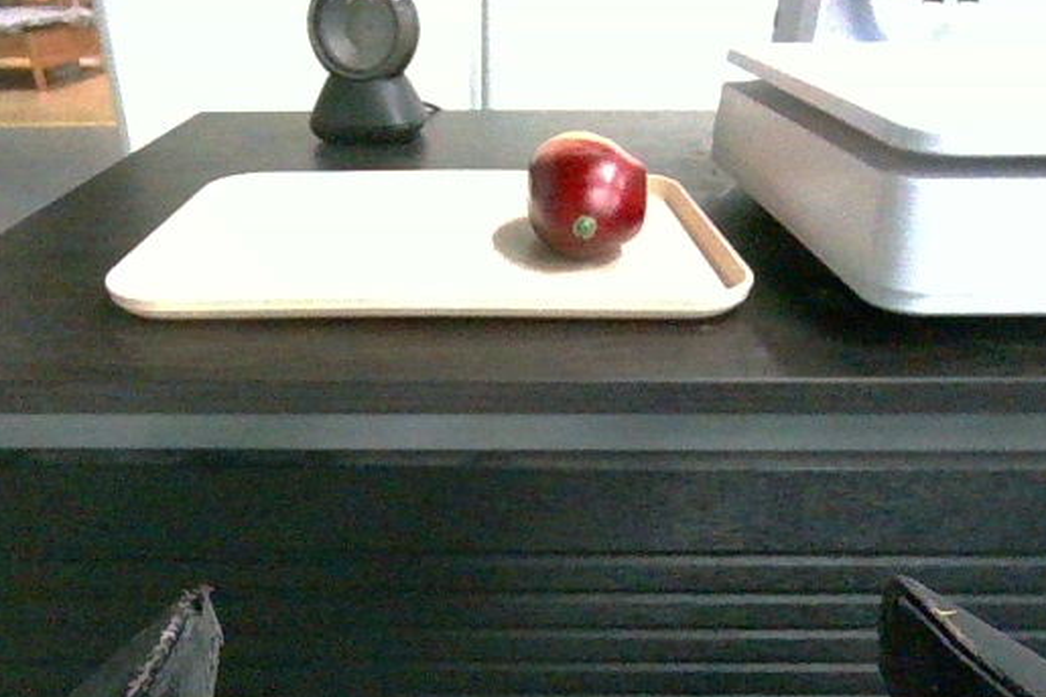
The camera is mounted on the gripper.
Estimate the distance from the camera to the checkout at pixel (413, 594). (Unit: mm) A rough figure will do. 364 mm
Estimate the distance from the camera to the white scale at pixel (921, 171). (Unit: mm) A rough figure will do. 310 mm
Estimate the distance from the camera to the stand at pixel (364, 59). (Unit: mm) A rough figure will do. 676 mm
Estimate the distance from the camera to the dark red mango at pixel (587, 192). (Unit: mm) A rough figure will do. 401 mm
